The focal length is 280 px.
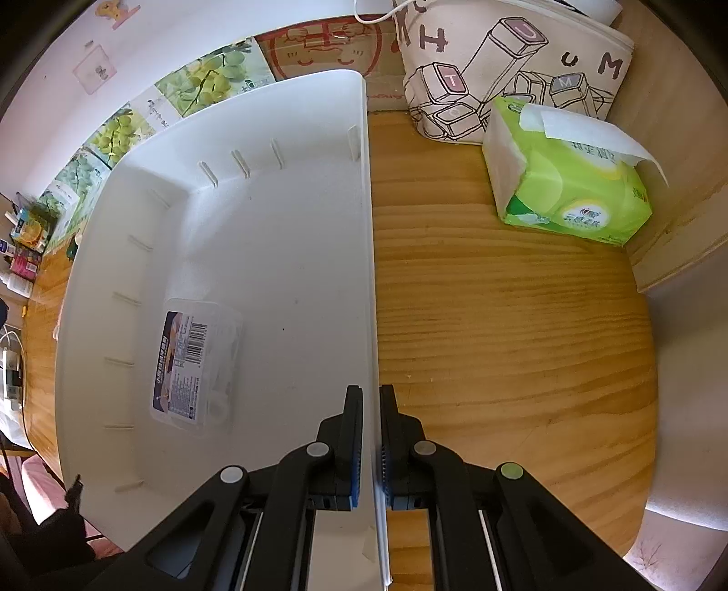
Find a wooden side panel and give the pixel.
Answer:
(683, 227)

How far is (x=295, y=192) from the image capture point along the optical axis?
211 mm

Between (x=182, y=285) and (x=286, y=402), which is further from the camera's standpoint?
(x=182, y=285)

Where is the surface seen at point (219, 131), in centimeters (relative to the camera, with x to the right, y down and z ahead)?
(-12.4, -15.8, 16.9)

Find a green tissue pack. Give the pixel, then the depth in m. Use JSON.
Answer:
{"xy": [569, 182], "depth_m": 0.131}

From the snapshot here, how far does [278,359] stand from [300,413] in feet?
0.130

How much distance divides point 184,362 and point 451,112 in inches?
10.95

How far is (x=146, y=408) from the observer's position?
18.6 cm

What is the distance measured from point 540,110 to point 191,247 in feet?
0.946

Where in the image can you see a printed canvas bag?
[514, 68]

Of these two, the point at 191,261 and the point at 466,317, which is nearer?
the point at 466,317

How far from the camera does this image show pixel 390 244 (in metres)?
0.200

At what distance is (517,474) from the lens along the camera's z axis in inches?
2.50

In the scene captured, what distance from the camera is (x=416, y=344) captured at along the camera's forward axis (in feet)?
0.591

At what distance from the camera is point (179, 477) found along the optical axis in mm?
168

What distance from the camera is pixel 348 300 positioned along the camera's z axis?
18.5cm

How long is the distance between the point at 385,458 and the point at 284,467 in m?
0.030

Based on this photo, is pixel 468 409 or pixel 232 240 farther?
pixel 232 240

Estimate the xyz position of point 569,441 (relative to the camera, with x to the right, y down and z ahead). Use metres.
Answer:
(0.145, 0.087, 0.151)

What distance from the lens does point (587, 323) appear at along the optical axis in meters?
0.170
